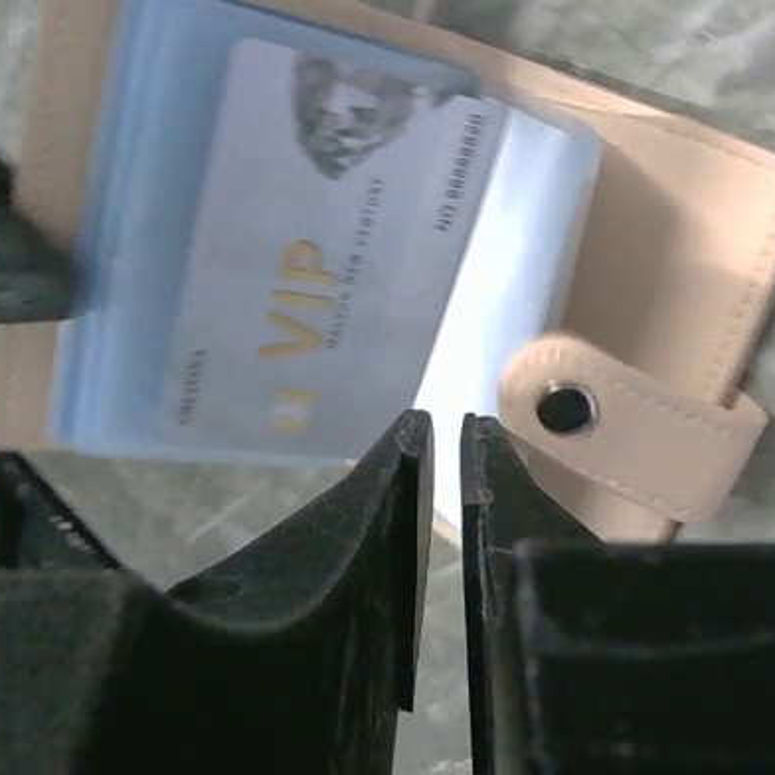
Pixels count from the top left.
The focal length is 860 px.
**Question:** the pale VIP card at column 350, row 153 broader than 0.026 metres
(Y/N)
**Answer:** Y.

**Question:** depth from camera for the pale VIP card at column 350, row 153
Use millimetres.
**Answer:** Somewhere near 143 millimetres.

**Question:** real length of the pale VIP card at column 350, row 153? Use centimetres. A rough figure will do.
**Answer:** around 7 centimetres

